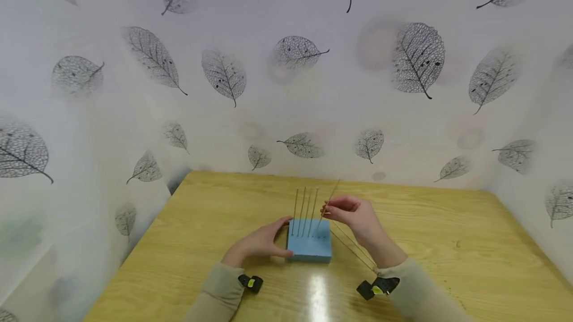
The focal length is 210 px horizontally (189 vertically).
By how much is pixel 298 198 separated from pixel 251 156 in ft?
0.683

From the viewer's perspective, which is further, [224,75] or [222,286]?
[224,75]

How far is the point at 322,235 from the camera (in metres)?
0.504

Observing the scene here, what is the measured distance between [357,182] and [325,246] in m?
0.294

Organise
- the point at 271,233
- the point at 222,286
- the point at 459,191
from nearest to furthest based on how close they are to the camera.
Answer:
1. the point at 222,286
2. the point at 271,233
3. the point at 459,191

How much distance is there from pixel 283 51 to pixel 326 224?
445mm

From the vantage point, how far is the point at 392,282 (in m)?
0.351

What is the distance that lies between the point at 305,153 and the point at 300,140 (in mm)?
55

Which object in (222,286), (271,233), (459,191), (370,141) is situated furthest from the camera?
(459,191)

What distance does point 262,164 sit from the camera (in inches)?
27.49

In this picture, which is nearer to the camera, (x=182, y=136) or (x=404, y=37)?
(x=404, y=37)

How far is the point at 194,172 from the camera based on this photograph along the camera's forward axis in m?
0.740

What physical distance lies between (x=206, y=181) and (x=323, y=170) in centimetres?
39.1

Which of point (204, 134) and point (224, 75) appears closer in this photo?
point (224, 75)

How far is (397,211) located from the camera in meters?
0.601

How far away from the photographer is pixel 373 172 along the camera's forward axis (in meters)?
0.669

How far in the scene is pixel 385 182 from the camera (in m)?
0.687

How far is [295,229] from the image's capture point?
512 millimetres

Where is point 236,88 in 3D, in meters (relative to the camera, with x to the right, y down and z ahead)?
(-0.125, -0.199, 0.525)

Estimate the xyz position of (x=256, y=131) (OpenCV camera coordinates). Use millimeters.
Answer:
(-87, -94, 612)

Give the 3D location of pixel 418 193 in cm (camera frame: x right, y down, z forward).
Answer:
(40.1, 11.1, 64.8)

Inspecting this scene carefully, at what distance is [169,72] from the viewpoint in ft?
1.693

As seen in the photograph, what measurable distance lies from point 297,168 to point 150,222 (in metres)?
0.452
